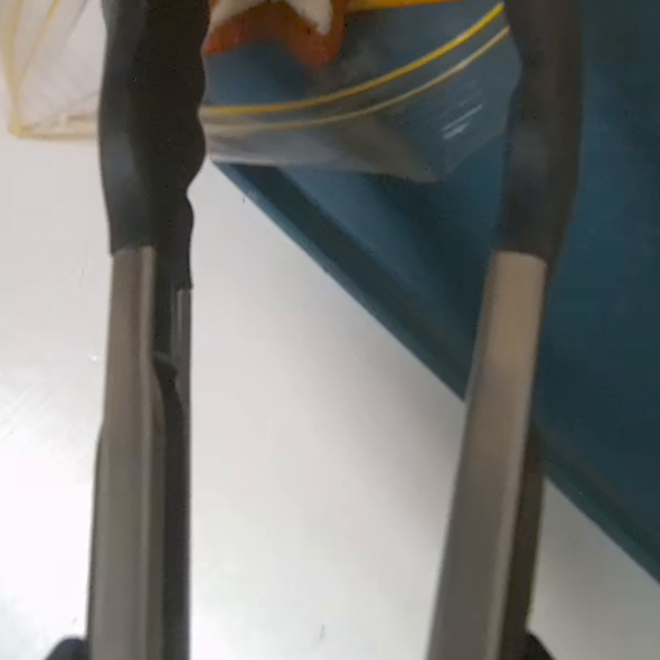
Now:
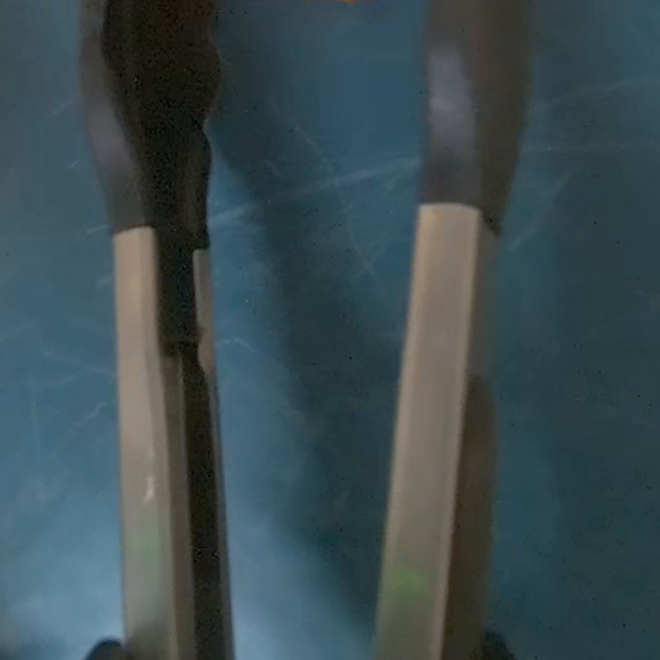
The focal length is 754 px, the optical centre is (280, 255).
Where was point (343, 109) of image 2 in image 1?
out of view
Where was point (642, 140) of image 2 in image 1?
out of view
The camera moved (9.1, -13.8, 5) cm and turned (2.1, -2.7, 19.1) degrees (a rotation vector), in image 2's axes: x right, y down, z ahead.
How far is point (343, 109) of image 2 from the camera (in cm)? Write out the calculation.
Same point in image 1: out of view, so can't triangulate
Depth: about 13.1 cm
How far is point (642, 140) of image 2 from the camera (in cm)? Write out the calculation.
Same point in image 1: out of view, so can't triangulate
Depth: about 12.2 cm
